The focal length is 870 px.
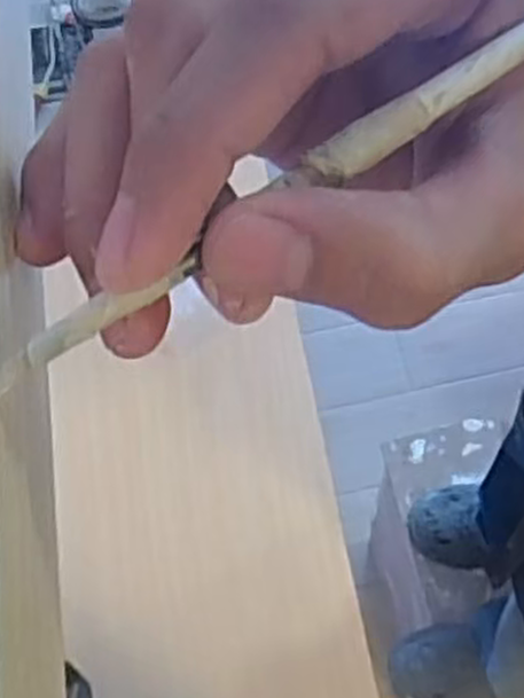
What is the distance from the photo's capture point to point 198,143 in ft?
0.392

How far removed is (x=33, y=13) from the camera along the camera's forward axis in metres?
1.505

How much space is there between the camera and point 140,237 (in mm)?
123

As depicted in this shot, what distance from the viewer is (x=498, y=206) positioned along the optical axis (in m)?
0.141

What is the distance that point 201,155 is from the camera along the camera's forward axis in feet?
0.394

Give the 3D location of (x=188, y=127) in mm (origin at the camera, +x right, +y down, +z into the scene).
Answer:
(-10, -31, 119)

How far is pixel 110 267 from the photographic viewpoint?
12.4 cm

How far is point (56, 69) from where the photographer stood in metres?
1.465

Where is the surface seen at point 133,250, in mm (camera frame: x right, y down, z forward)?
(-17, -14, 123)

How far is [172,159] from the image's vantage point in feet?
0.395

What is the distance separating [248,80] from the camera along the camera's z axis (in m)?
0.118

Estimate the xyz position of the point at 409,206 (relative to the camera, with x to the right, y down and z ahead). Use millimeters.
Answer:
(23, -22, 129)
